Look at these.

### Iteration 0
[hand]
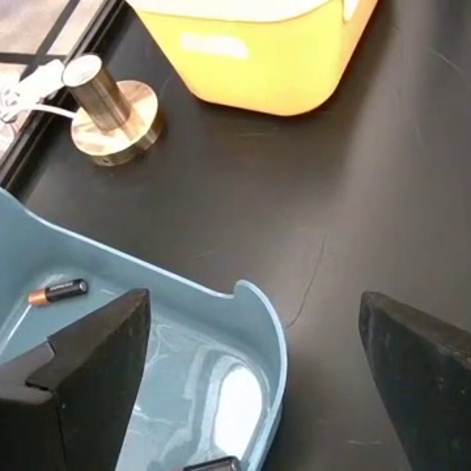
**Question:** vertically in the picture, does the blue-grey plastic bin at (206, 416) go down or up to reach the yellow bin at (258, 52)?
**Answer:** up


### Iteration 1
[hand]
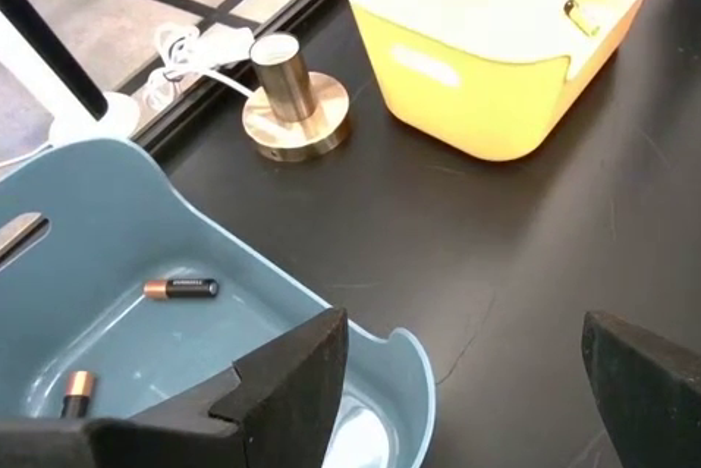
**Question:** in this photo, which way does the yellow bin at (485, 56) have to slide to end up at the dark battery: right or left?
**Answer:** left

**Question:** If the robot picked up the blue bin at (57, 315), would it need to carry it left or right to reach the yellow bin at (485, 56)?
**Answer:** right

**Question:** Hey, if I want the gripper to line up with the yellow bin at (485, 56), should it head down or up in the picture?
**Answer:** up

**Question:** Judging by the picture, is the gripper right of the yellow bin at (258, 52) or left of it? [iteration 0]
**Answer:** left

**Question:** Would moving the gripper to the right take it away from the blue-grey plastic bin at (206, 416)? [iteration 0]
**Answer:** yes

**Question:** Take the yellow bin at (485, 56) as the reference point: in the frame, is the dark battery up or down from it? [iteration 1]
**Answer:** down

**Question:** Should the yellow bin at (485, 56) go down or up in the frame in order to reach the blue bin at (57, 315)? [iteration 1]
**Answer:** down

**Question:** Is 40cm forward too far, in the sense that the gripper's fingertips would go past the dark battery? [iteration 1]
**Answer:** yes

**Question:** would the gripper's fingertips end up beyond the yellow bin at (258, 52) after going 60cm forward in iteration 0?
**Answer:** yes

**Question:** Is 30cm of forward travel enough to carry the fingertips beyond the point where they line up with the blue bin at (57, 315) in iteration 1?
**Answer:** yes

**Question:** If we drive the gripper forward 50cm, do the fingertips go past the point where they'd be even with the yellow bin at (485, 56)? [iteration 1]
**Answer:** yes

